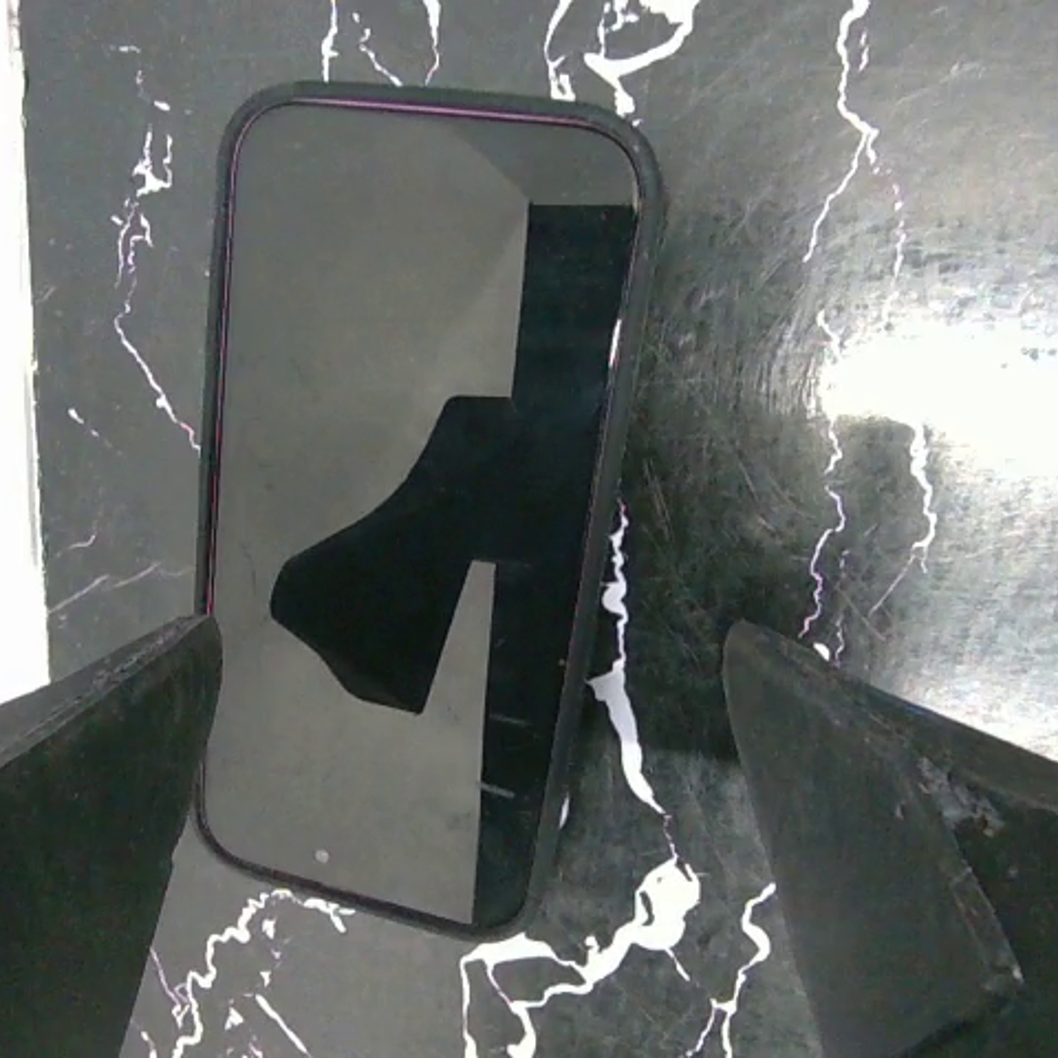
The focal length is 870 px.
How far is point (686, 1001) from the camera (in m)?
0.171
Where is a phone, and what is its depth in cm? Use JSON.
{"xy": [433, 254], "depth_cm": 14.2}
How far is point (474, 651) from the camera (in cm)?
15.7
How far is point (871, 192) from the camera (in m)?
0.131
